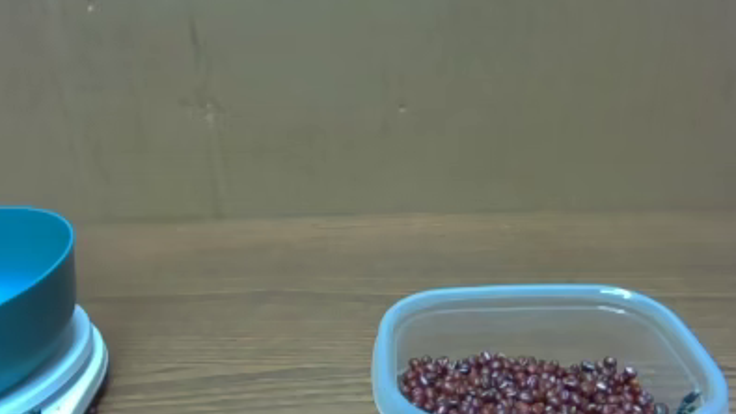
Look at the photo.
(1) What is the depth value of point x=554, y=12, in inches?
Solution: The depth is 21.8 in.
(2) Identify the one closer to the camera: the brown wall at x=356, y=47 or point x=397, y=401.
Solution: That would be point x=397, y=401.
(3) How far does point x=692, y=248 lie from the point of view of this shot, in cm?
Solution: About 54.2 cm.
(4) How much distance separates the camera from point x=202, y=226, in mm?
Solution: Close to 624 mm.
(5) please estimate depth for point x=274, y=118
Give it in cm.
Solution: The camera is 60.0 cm from point x=274, y=118.
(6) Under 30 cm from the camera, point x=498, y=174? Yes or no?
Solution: no
